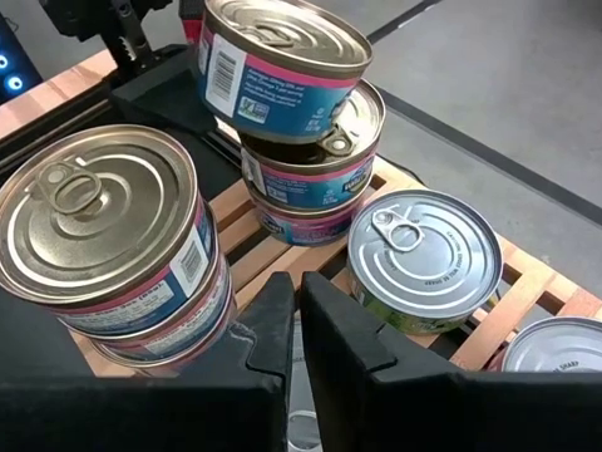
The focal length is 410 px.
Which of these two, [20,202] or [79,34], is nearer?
[20,202]

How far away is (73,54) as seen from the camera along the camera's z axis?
7.126 feet

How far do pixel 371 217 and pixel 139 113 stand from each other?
150mm

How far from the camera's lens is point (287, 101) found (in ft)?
0.597

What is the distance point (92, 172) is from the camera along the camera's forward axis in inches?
6.46

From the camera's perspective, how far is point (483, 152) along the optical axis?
1817mm

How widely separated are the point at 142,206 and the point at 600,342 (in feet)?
0.758

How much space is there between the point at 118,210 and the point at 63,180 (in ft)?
0.107

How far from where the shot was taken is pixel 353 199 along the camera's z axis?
250 millimetres

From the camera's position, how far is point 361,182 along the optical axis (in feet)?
0.802

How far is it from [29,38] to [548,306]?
2.963 metres

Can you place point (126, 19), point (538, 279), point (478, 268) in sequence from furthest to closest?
1. point (538, 279)
2. point (478, 268)
3. point (126, 19)

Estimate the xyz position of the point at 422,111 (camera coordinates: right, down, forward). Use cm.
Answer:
(56.7, -54.2, 197.7)

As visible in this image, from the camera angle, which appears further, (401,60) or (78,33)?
(401,60)

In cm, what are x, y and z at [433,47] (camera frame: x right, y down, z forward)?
(71.2, -96.8, 226.4)

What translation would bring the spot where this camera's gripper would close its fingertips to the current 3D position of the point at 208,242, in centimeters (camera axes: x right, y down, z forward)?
(-4.0, -1.1, 6.0)

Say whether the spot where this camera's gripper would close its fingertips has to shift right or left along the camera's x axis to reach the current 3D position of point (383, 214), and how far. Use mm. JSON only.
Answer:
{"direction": "right", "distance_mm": 49}

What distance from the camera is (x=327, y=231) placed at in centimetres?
26.7

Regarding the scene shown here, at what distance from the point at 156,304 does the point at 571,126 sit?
2189 millimetres

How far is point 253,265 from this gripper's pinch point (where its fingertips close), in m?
0.175

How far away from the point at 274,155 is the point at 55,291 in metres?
0.124

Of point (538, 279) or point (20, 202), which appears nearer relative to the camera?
point (20, 202)

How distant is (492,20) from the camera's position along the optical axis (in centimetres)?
237.9

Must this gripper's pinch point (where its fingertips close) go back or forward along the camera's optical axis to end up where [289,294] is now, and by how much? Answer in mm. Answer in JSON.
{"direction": "back", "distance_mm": 21}

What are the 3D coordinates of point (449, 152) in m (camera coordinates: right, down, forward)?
(0.638, -0.318, 1.823)

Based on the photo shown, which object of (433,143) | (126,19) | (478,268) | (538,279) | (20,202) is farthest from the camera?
(433,143)

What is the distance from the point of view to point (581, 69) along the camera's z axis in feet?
6.905
